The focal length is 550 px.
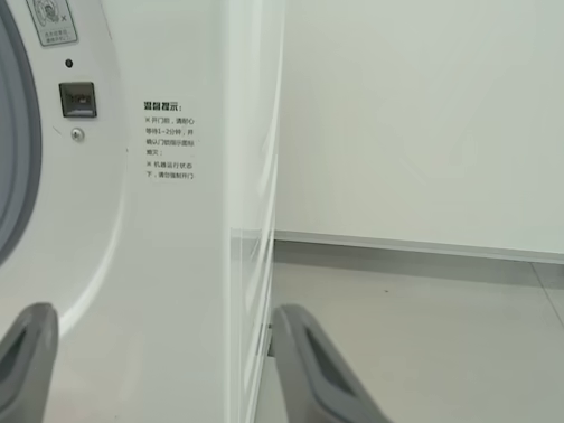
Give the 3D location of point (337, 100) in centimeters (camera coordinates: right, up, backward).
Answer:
(7.3, 16.0, -89.2)

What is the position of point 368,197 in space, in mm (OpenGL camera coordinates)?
(131, 20, -959)

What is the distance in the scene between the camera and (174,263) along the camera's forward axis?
34.8cm

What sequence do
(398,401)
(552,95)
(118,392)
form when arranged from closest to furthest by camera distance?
(118,392) < (398,401) < (552,95)

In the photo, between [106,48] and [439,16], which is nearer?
[106,48]

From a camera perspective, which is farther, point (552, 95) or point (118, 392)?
point (552, 95)

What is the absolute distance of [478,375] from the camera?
824 mm

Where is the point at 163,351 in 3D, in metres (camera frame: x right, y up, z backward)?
(-0.081, -0.097, -0.378)

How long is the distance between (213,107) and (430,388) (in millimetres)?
611

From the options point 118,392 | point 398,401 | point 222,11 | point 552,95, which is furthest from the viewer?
point 552,95

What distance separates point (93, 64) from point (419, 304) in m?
0.774

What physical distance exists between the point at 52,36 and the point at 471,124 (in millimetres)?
702

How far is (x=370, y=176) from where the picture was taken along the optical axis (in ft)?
3.090

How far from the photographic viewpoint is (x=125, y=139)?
325mm

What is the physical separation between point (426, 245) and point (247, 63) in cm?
70.0

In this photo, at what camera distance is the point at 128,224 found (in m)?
0.337

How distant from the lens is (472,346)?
2.895 feet

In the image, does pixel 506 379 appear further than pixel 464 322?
No

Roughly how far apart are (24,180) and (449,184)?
724mm

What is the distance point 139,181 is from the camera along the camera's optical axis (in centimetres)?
32.5

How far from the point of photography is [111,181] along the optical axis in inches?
13.49

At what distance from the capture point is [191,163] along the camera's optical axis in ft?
1.051

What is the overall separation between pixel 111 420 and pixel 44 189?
194mm
